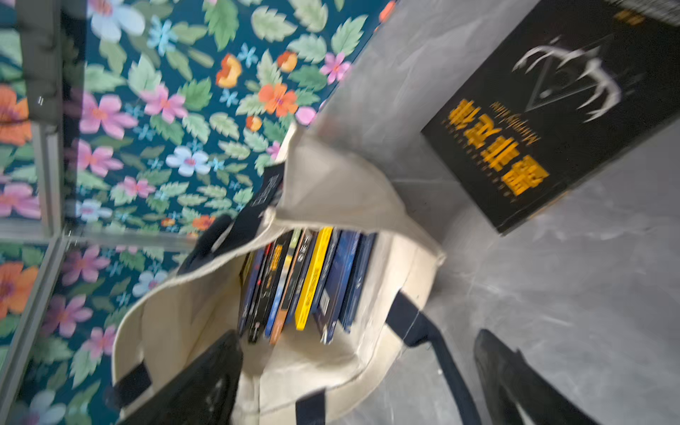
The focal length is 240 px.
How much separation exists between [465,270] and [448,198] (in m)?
0.077

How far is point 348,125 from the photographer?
0.439 metres

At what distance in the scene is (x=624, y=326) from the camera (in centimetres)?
16.9

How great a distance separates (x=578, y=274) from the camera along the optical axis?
0.191m

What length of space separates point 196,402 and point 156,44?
19.61 inches

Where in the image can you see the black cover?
(551, 121)

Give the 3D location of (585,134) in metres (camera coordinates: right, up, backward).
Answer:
(0.190, 0.055, -0.191)

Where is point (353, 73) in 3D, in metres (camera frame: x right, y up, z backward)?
(0.009, 0.239, -0.453)

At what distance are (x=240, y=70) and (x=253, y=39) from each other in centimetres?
5.8

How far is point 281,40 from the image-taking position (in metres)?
0.416

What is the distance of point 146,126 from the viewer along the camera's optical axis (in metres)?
0.477

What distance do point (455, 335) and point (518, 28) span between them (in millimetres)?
300

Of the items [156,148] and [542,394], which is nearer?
[542,394]

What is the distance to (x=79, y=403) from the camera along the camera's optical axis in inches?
21.32

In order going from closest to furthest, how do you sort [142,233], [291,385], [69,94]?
[291,385]
[69,94]
[142,233]

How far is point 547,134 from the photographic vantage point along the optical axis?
208 mm

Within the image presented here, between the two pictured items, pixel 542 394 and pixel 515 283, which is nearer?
pixel 542 394

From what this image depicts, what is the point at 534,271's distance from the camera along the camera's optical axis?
211 mm
